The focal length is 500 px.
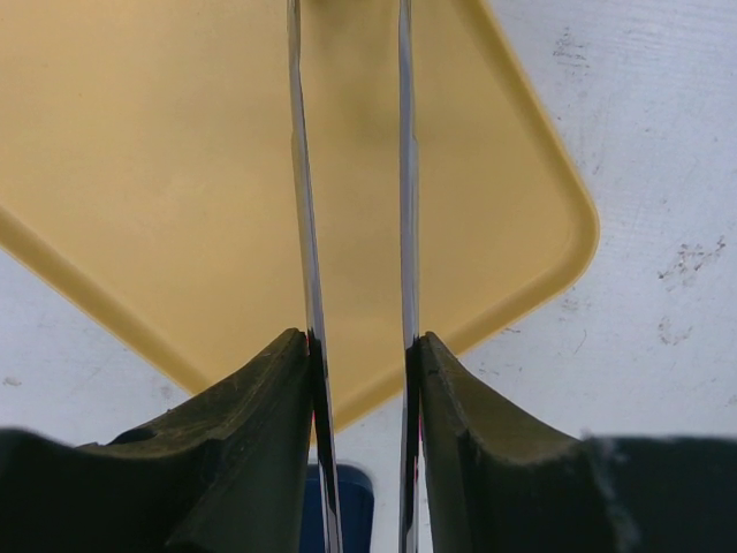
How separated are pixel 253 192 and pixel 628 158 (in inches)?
7.04

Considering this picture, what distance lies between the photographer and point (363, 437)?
311mm

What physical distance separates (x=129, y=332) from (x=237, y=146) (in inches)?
4.43

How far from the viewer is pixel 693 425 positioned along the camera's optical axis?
33.1cm

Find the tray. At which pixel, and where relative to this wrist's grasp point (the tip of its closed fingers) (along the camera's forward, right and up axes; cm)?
(124, 150), offset (6.7, -10.3, 7.3)

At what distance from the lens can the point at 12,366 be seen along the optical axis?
264 millimetres

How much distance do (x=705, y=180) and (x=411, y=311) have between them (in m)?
0.16

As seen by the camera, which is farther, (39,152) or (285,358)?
(39,152)

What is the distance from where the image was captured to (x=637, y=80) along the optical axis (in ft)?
0.72

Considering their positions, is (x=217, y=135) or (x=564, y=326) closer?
(x=217, y=135)

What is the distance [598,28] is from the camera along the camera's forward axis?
20.8 cm

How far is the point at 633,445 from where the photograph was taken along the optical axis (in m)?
0.03

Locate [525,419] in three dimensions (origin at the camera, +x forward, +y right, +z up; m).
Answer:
(0.080, 0.026, -0.023)

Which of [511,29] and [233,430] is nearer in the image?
[233,430]

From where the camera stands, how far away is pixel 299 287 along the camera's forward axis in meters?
0.25

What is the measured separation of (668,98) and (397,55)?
127 millimetres

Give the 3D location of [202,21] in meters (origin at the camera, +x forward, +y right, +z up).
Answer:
(0.196, -0.065, 0.100)

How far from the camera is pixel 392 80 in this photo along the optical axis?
0.692 ft
